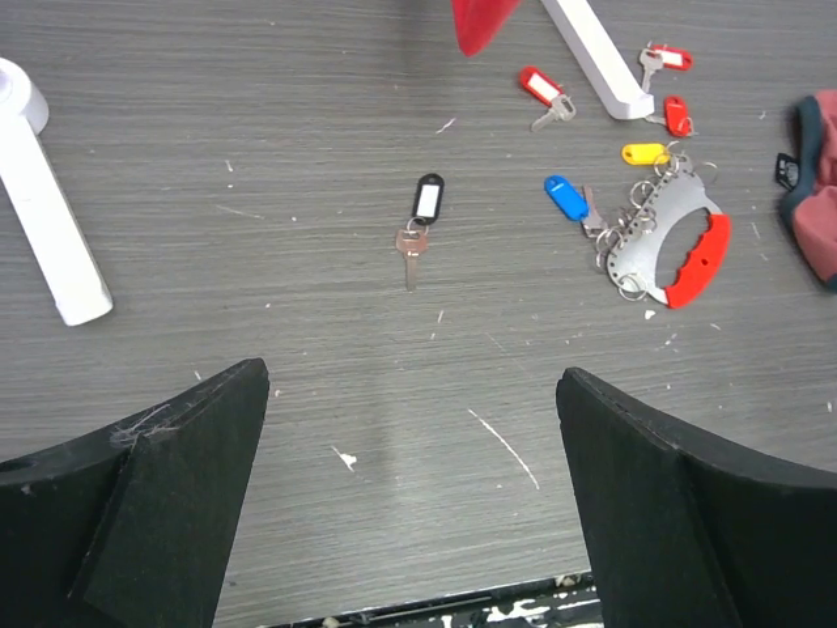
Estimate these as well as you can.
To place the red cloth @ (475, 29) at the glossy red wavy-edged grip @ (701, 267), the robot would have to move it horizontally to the right in the image.
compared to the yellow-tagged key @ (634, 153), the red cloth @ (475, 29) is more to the left in this shot.
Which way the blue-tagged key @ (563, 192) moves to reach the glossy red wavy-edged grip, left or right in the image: right.
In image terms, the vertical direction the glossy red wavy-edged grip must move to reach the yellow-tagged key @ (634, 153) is up.
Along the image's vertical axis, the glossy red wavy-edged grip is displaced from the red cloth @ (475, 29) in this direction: down.
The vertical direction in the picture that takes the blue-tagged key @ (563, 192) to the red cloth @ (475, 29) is up.
